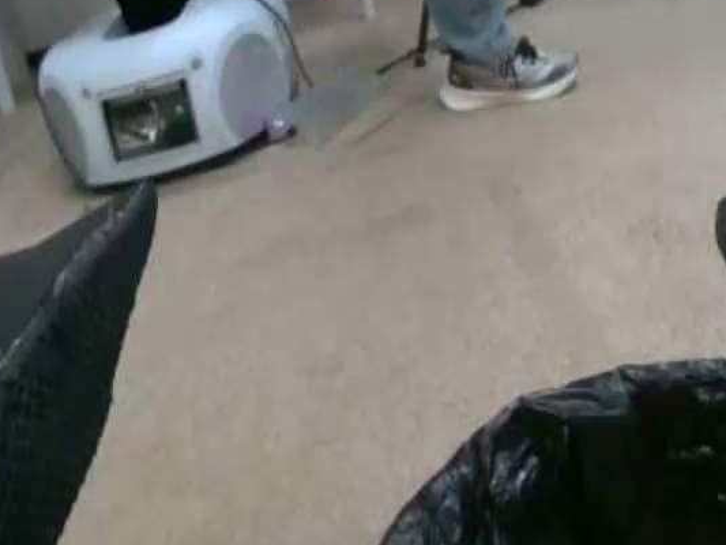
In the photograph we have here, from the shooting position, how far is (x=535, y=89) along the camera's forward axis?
121.9cm

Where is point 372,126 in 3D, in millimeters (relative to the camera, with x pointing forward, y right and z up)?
(1278, 18, 214)

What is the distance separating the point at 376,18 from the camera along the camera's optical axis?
191.3 cm

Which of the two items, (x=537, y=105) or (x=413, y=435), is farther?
(x=537, y=105)

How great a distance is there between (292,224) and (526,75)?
500mm

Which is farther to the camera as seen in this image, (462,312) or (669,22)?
(669,22)

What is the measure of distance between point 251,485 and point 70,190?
36.51 inches

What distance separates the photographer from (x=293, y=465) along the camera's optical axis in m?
0.644

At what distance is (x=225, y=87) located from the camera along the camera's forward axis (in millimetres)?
1221

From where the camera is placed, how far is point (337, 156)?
1208mm

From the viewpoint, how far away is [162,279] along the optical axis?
0.989 meters

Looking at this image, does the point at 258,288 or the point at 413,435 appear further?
the point at 258,288

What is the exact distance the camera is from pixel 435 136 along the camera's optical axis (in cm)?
118.5

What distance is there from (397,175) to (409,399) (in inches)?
18.47

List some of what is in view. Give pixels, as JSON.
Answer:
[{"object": "black liner", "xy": [576, 517]}]

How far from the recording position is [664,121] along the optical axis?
1.048 m

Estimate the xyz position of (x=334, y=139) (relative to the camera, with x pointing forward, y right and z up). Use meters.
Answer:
(1.267, -0.055, 0.192)

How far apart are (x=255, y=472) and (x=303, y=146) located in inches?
27.76
